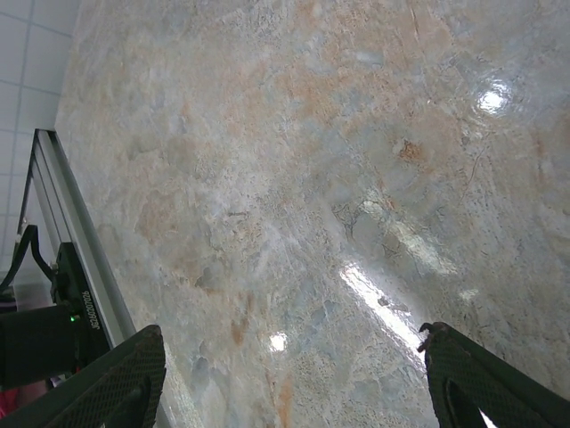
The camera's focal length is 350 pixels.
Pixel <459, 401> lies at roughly 81 millimeters from the camera.
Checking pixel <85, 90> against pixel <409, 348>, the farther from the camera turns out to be pixel <85, 90>.
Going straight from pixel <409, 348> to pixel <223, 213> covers 114 millimeters.
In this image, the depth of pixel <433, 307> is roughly 112 millimeters.
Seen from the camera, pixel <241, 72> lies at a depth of 180 millimeters.
